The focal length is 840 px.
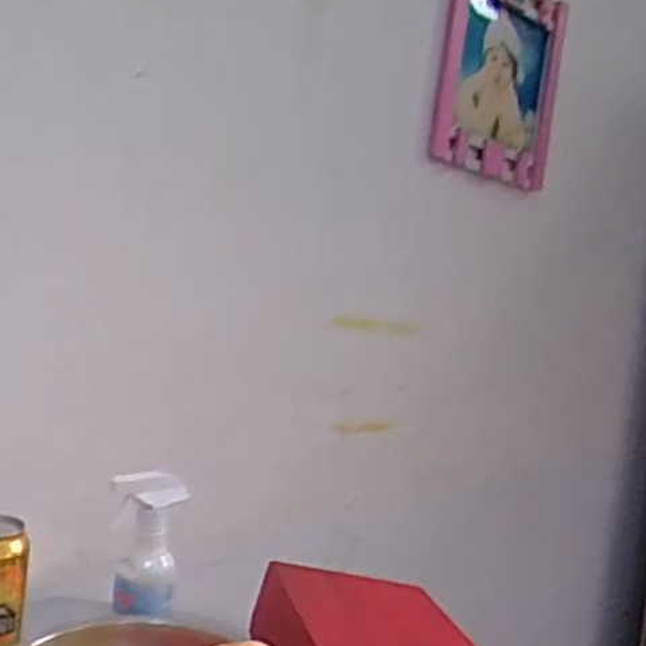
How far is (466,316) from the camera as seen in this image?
1.62 metres

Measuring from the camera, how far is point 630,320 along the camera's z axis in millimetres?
1943

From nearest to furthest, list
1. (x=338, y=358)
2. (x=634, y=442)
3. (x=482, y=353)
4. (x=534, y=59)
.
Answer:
(x=338, y=358), (x=534, y=59), (x=482, y=353), (x=634, y=442)

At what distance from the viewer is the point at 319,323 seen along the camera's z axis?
1296 millimetres

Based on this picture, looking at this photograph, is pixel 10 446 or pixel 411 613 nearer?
pixel 411 613

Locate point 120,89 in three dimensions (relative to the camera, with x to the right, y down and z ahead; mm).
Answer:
(-243, -280, 996)

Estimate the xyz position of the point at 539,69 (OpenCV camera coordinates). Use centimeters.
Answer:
(40.1, -47.1, 156.3)

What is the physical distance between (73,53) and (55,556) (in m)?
0.59

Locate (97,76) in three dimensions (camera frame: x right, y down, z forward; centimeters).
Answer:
(-26.3, -28.8, 96.7)

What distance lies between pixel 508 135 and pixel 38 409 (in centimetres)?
95.1

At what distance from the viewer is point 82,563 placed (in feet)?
3.38

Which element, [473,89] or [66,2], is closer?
[66,2]

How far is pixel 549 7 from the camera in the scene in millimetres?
1540

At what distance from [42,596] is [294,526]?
18.61 inches

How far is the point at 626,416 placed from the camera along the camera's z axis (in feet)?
6.56

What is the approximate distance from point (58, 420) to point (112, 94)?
0.40 m

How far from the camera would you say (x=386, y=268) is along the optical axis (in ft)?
4.91

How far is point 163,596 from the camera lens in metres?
0.87

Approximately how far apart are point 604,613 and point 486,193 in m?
1.23

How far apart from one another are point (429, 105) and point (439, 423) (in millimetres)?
843

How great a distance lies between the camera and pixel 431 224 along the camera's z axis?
1.46m

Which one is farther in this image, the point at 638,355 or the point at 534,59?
the point at 638,355

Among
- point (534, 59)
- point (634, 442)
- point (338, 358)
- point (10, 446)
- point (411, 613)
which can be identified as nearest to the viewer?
point (411, 613)
